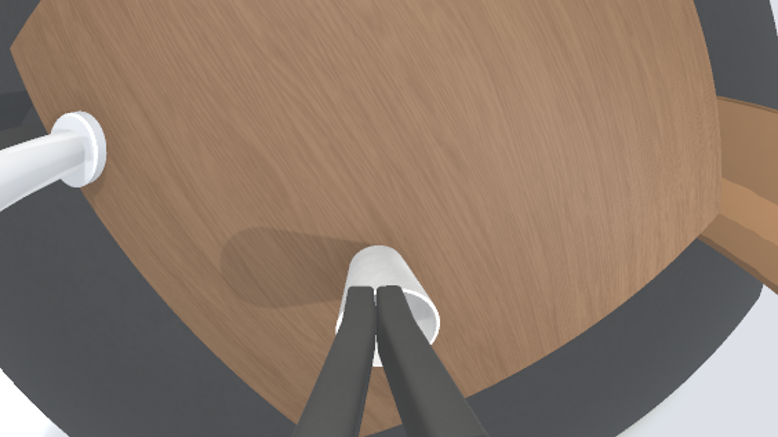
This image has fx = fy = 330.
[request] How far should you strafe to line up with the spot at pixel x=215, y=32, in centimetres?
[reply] 13.9 centimetres to the left, more or less.
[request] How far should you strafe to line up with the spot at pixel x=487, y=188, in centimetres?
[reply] 13.7 centimetres to the right, more or less.
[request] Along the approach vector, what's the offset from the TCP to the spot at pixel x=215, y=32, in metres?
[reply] About 0.207 metres along the axis.
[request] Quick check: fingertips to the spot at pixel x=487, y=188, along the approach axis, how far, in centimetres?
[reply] The spot at pixel x=487, y=188 is 21.3 centimetres ahead.
